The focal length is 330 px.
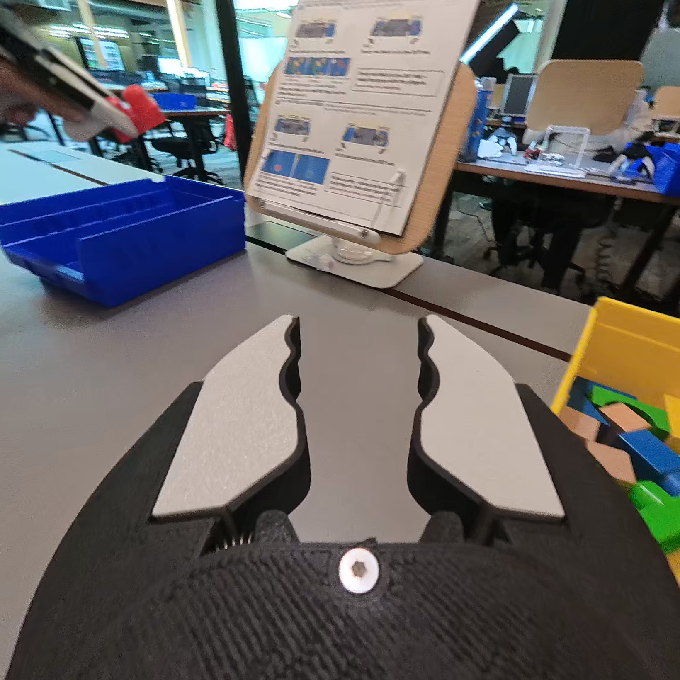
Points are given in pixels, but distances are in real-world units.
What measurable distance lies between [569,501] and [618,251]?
346.1 cm

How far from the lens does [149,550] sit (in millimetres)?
58

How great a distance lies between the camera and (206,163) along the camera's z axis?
469.7 cm

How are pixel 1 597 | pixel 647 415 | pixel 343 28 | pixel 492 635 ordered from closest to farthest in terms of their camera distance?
pixel 492 635 < pixel 1 597 < pixel 647 415 < pixel 343 28

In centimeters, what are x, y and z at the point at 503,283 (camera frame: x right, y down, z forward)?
(28.7, -9.7, 56.2)

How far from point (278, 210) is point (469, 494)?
0.514 m

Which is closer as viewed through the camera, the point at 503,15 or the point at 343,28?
the point at 343,28

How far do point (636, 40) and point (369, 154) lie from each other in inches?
52.97

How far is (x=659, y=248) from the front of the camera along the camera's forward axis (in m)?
2.647

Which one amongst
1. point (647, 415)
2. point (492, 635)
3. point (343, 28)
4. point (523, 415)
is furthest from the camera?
point (343, 28)

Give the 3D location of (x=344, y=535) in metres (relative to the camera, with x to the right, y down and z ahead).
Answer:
(0.005, 0.142, 0.244)

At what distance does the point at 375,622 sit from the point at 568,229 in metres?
1.825

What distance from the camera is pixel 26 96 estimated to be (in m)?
0.370

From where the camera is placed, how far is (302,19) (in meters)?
0.494

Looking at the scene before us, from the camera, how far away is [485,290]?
21.30 inches

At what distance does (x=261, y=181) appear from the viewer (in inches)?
21.44

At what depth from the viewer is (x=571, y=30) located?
110.5cm

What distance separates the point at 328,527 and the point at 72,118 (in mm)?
508

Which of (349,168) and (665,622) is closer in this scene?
(665,622)

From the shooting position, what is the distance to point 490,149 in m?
1.600

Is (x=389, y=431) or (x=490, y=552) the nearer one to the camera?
(x=490, y=552)

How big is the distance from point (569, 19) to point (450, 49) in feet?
3.985

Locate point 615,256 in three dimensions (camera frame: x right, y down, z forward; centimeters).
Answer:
(219.8, -66.0, 251.8)
